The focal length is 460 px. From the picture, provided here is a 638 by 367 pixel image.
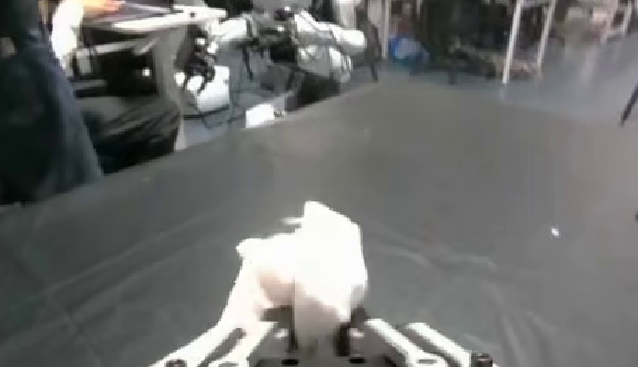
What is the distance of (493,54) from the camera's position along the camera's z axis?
11.321 ft

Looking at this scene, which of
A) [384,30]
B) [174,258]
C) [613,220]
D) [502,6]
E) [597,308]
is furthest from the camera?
[384,30]

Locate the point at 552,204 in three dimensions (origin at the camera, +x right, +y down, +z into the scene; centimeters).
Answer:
(23.1, 2.1, 46.7)

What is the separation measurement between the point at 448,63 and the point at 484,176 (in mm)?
3246

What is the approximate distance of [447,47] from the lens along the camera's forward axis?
3499 mm

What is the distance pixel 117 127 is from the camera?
1.33m

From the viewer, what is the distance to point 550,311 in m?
0.34

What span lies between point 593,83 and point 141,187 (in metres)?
3.42

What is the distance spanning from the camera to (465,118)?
2.190ft

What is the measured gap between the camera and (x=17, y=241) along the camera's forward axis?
1.317 ft

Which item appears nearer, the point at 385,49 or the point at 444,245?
the point at 444,245

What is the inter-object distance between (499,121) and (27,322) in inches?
23.71

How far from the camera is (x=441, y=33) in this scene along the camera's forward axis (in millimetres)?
3481

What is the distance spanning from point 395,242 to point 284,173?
0.17 m

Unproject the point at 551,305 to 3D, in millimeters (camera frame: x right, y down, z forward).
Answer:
(171, 90, 342)

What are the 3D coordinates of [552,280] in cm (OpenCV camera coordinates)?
(18.4, 7.6, 36.7)

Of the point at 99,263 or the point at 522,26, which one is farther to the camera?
the point at 522,26

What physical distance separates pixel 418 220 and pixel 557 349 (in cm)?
16.6

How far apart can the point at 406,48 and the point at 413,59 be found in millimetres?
108

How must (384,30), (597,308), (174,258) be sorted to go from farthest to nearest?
(384,30), (174,258), (597,308)

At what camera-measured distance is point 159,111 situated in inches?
57.18

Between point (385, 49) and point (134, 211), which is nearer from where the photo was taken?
point (134, 211)

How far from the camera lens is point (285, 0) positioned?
1836mm
